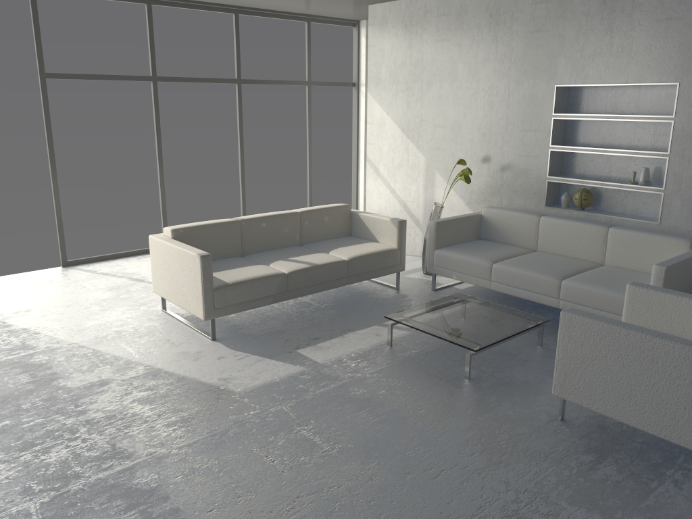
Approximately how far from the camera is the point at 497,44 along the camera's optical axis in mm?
5118

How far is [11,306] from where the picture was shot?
4605 millimetres

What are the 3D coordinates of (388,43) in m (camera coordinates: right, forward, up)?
(0.43, 6.06, 2.18)

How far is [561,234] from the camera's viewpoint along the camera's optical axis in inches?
184

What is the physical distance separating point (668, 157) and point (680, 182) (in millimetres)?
200

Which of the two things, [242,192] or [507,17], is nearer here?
[507,17]

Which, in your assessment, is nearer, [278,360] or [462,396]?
[462,396]

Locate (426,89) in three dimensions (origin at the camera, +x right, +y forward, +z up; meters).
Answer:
(0.78, 5.78, 1.64)

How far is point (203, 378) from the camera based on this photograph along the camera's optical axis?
135 inches

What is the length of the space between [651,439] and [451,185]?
295 centimetres

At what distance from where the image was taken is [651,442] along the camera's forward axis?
111 inches

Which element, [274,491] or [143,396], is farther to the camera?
[143,396]

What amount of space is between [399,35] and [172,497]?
4.90 m

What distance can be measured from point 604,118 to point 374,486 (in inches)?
134

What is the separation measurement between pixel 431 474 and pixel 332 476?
0.42m

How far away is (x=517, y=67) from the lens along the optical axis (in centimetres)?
501

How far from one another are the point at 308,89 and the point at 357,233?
102 inches

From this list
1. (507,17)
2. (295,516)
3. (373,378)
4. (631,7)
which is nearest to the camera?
(295,516)

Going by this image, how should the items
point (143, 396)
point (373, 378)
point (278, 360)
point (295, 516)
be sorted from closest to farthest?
1. point (295, 516)
2. point (143, 396)
3. point (373, 378)
4. point (278, 360)

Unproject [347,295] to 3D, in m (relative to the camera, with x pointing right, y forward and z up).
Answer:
(0.01, 4.91, -0.30)

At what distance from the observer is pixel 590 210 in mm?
4878

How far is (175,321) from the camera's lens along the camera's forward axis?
4.31 metres

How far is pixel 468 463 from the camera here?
2.64 meters
